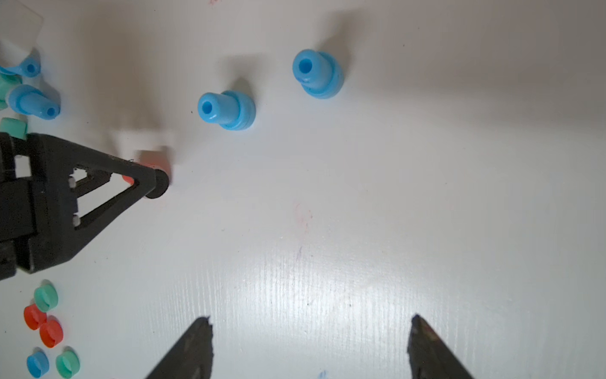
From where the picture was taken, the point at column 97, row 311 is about 30.1 centimeters away.
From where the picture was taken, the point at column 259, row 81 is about 20.4 centimeters away.
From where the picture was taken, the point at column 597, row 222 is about 15.3 centimeters away.
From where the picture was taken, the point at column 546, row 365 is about 17.4 centimeters away.
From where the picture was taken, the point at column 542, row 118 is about 15.3 centimeters away.
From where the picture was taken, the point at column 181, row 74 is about 22.4 centimeters away.
